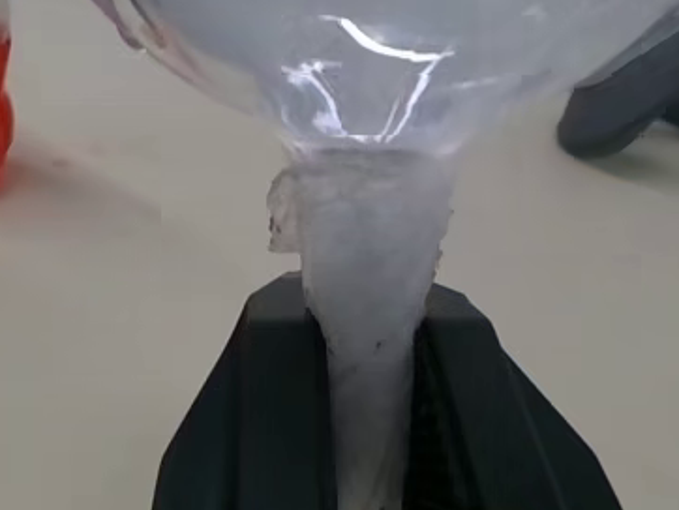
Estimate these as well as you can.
Taking depth into account, the spot at (494, 443) and the stem at (368, 284) are 0.7 in apart.
The camera is separated from the spot at (426, 507) by 2.8 in.
From the viewpoint of this photo, the stem at (368, 284) is 2.9 in away.
From the viewpoint of this photo, the spot at (541, 449) is 2.7 in away.
The range from the camera to the spot at (349, 252) is 2.9 in.
The scene depth at the spot at (494, 443) is 2.6 in.
A string stretched from the spot at (272, 334) to the spot at (499, 349) would measure 0.9 in.
The distance from the camera to the spot at (265, 349) comes out to 2.8 in.
